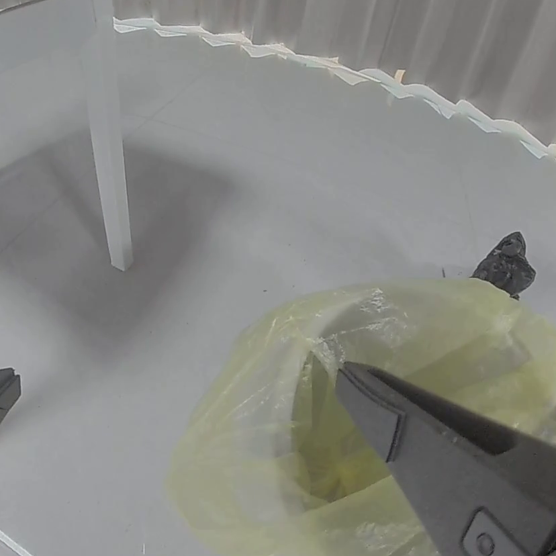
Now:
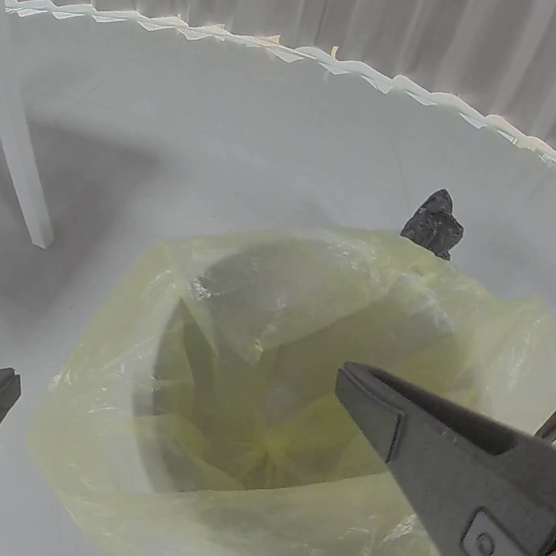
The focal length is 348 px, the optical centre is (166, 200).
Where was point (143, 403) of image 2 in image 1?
[282, 447]
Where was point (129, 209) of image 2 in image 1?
[206, 234]
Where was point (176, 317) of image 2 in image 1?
[306, 368]
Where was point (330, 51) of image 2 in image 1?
[394, 74]
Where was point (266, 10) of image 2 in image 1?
[331, 30]
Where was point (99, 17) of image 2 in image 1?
[162, 31]
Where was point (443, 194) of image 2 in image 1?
[517, 237]
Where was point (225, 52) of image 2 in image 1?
[289, 72]
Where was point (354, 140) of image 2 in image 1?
[422, 169]
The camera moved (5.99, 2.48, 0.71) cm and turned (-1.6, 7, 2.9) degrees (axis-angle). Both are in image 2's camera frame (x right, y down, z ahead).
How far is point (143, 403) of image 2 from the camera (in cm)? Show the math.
Match in image 1: (282, 447)
Lens distortion: too large to triangulate
Depth ≈ 15.1 cm
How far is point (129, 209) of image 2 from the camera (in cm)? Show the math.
Match in image 1: (206, 234)
Lens distortion: small
Corrected for the turn = (206, 234) rotated by (1.6, -7, -2.9) degrees = (165, 223)
Shift in x = 165 - 129 = 36 px
Pixels from centre = 165 - 166 = -1 px
Depth = (focal length * move right - pixels from centre * move ahead) / shift = (348 * 5.99 - (-1) * 0.71) / 36 = (2084.52 - (-0.71)) / 36 = 2085.23 / 36 = 57.9 cm
